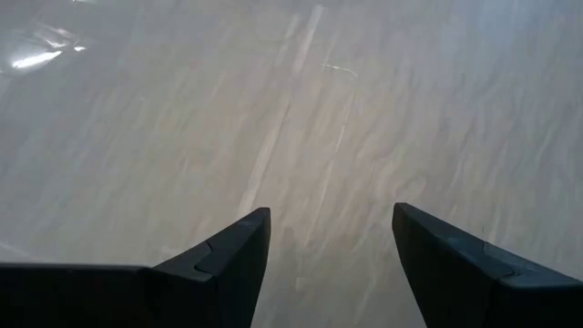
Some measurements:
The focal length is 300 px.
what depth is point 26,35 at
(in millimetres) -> 193 mm.
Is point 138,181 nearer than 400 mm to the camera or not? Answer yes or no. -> Yes.
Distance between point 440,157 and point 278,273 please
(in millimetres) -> 93 mm.
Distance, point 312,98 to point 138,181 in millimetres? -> 100 mm.
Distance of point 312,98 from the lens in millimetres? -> 156 mm.
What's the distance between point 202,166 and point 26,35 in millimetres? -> 161 mm.
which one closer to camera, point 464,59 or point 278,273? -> Point 278,273.
